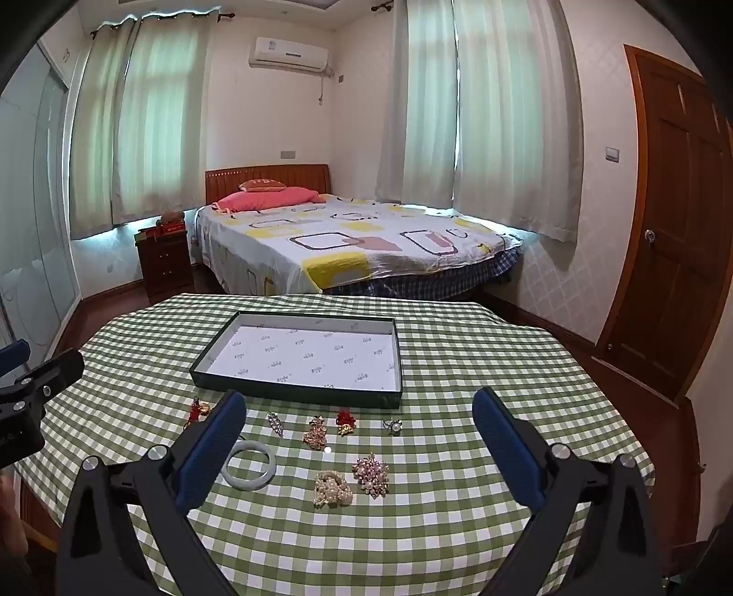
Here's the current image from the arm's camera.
Question: Say whether the spot at (523, 495) sits closer to the lens than the spot at (204, 106) does. (Y/N)
Answer: Y.

Question: Please report the distance between the lens and the spot at (212, 167). Report lengths in m.
Answer: 2.12 m.

Question: What distance is the spot at (437, 91) from the camera at in m?
Answer: 1.48 m.

Question: Seen from the camera, which is farther off, the spot at (300, 543) or the spot at (561, 235)?
Answer: The spot at (561, 235).

Question: 0.4 m — is the spot at (372, 314) closer than that to the camera? (Y/N)
Answer: N.

Question: Could you work out the distance between the spot at (372, 314) and the spot at (523, 495) in m?
Answer: 0.58 m.

Question: how far between the spot at (437, 91) and the spot at (212, 167)
Report lengths in m.
Answer: 2.06 m.

